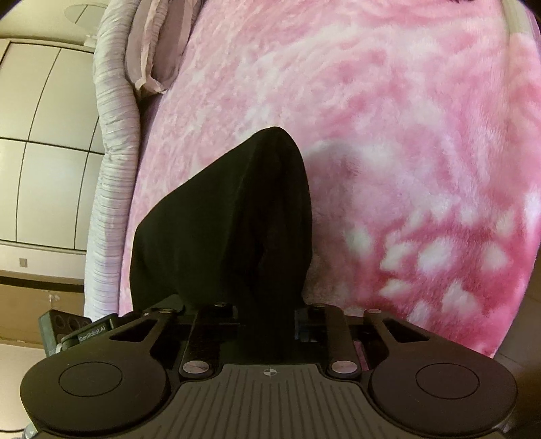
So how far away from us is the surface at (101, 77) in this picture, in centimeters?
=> approximately 52.1 centimeters
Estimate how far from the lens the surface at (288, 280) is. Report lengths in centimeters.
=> approximately 12.7 centimeters
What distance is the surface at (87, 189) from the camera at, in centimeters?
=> approximately 170.7 centimeters
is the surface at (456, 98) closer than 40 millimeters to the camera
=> no
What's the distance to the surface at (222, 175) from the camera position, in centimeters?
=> approximately 14.2 centimeters
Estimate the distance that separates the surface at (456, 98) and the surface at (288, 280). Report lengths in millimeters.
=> approximately 132 millimeters
